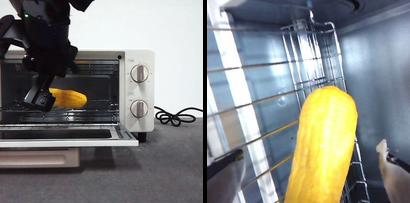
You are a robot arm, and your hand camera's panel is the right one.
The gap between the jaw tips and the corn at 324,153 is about 12 millimetres.
